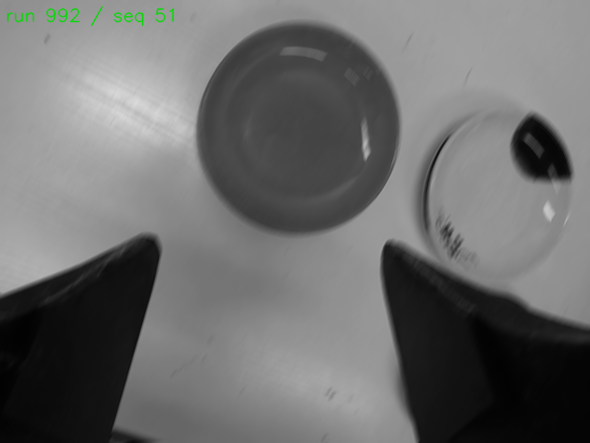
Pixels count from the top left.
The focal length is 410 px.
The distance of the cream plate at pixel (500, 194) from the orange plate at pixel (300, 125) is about twenty centimetres.
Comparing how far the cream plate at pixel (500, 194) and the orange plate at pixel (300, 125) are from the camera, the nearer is the orange plate.
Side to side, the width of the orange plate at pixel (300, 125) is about fifteen centimetres.
